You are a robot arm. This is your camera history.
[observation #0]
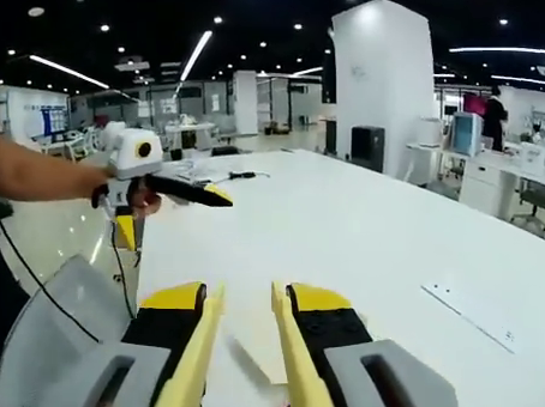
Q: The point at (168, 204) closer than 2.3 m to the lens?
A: yes
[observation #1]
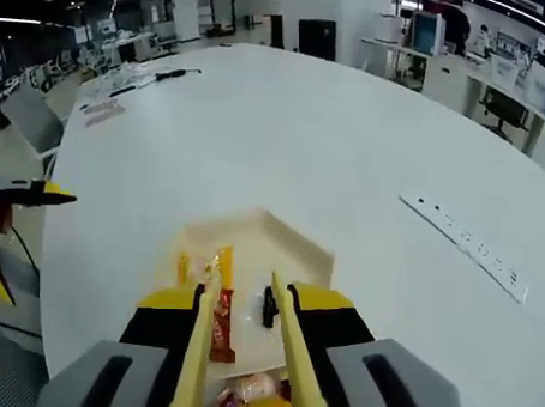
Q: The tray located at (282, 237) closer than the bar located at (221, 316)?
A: no
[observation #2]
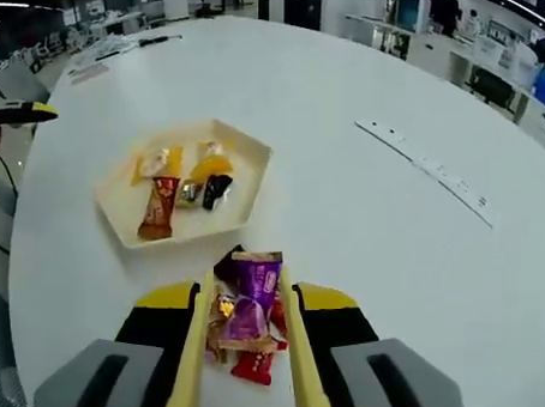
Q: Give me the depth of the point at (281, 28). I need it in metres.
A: 1.02
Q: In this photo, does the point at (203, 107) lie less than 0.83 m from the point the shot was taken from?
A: yes
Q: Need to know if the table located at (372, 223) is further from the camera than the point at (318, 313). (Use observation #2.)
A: yes
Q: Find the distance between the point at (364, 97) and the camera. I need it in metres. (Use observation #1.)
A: 0.72
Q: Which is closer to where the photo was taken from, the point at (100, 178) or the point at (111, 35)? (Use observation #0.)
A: point at (100, 178)
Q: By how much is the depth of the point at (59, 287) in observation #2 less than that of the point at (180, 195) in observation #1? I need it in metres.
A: 0.21
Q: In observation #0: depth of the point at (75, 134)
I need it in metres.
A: 4.68
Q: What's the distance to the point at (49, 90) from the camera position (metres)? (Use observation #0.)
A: 4.45
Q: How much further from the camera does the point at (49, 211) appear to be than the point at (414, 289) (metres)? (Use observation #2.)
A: 0.04
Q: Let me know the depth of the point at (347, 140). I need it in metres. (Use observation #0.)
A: 3.38
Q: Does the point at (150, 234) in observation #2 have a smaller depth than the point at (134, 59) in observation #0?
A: yes
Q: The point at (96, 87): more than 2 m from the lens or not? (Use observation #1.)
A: no
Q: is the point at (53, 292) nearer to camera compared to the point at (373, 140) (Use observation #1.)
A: yes
